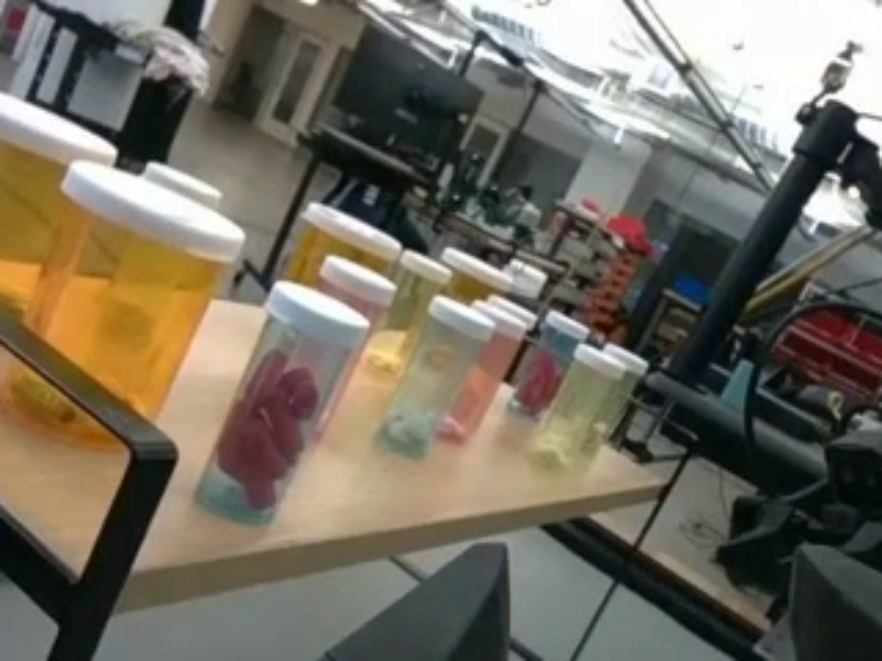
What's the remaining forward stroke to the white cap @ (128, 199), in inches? Around 5 inches.
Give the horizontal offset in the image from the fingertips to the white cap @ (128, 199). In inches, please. Left by 5 inches.
